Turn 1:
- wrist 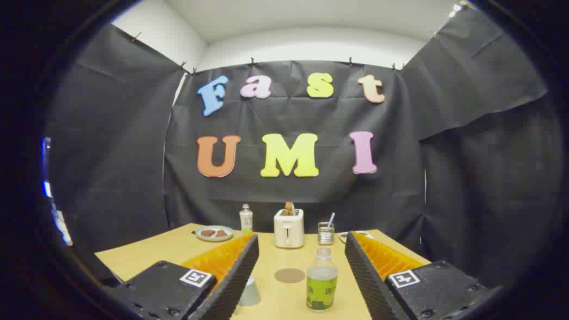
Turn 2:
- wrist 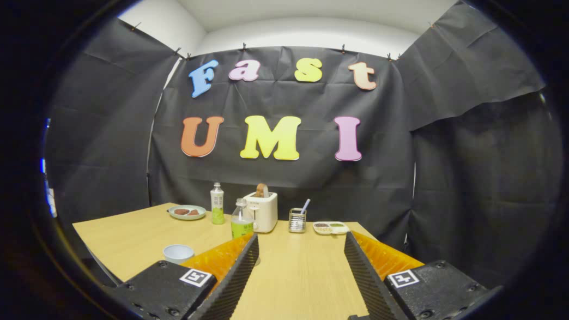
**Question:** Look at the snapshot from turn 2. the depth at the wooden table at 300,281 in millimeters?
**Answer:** 335 mm

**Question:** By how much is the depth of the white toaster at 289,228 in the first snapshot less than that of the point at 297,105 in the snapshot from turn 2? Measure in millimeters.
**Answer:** 359 mm

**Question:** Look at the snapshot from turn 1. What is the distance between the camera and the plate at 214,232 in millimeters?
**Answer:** 792 mm

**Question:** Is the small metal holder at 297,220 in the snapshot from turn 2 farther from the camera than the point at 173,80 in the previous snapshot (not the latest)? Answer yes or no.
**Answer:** No

